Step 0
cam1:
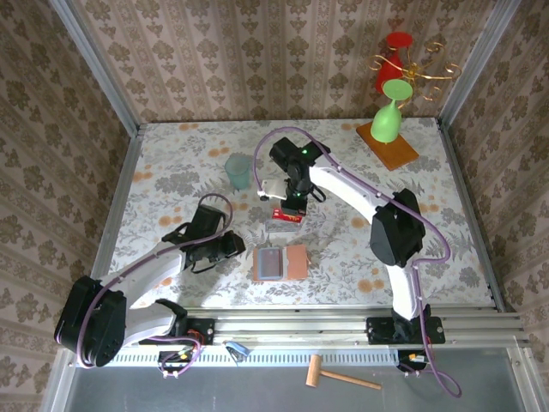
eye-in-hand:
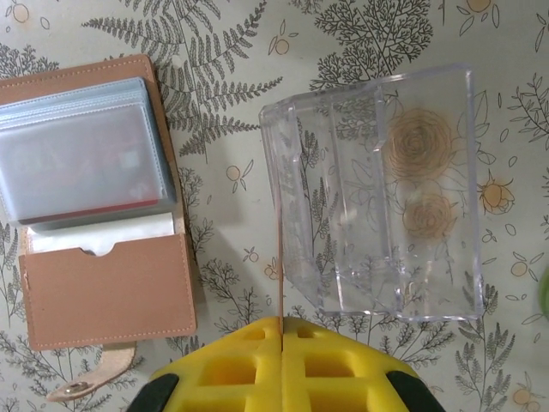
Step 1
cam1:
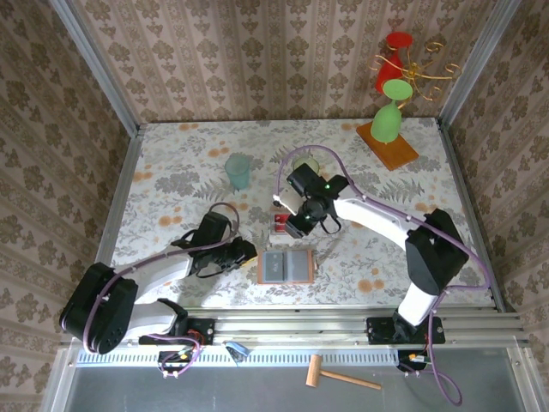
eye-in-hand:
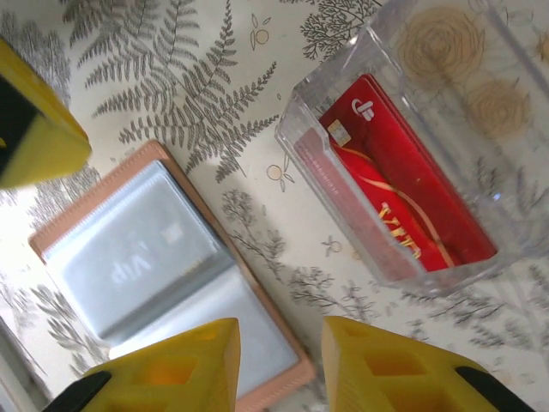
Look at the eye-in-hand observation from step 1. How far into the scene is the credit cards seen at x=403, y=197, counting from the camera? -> It's 13.7 cm away.
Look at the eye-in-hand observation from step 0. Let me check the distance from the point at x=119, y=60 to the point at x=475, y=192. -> My estimate is 21.1 cm.
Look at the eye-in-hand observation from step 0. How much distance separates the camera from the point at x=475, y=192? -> 18.9 cm.
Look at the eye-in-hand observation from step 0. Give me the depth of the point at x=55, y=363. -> The point at x=55, y=363 sits about 23.0 cm away.
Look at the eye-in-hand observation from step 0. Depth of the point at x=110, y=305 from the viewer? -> The depth is 19.4 cm.
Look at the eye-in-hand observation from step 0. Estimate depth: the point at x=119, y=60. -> It's 17.9 cm away.
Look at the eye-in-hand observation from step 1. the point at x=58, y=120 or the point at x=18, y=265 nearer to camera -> The point at x=58, y=120 is closer to the camera.
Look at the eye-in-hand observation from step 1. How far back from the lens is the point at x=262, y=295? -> I'd estimate 18.3 cm.
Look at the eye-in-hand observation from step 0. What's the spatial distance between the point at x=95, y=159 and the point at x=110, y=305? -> About 8.5 cm apart.
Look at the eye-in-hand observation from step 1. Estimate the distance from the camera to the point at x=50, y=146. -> Depth: 13.5 cm.
